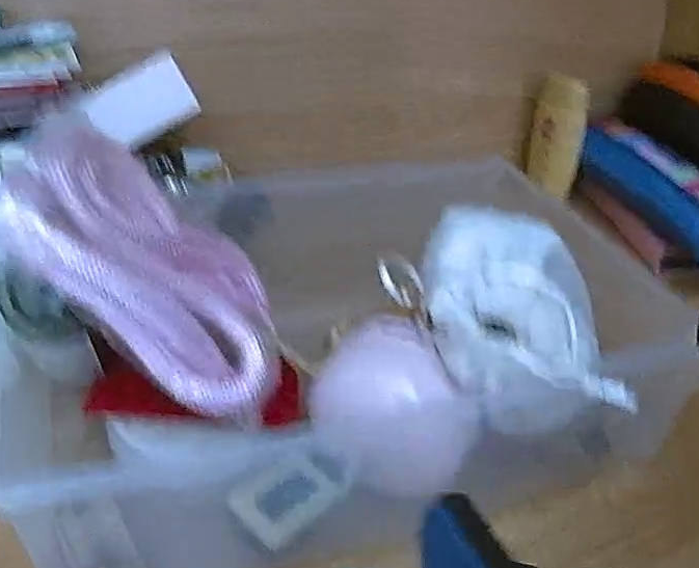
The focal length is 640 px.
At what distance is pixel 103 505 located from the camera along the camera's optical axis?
0.15 metres

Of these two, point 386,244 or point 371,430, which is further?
point 386,244

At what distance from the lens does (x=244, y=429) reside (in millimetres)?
215

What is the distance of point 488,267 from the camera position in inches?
8.04

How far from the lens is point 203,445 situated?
0.21 meters

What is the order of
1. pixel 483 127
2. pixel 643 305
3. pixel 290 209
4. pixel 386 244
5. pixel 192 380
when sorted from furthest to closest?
pixel 483 127 → pixel 386 244 → pixel 290 209 → pixel 643 305 → pixel 192 380

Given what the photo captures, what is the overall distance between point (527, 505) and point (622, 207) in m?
0.29

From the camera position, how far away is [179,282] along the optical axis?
0.640 feet

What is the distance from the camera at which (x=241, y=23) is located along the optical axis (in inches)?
14.57

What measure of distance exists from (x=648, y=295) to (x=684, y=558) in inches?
4.33

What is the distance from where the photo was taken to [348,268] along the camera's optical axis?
1.098 feet

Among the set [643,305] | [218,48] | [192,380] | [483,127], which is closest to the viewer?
[192,380]

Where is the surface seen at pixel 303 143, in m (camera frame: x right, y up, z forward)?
(-0.029, 0.096, 0.429)

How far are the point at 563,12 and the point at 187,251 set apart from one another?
1.302ft

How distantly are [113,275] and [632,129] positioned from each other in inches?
17.58

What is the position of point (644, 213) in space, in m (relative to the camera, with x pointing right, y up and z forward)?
(0.215, 0.053, 0.425)

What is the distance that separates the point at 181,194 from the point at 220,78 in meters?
0.14

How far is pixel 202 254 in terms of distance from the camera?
218 mm

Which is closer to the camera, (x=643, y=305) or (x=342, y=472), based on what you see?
(x=342, y=472)

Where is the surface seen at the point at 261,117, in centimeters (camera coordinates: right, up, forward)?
(-5.5, 10.9, 40.6)

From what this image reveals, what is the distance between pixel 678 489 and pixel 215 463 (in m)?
0.22

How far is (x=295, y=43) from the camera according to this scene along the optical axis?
1.282 ft

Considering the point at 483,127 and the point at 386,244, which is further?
the point at 483,127
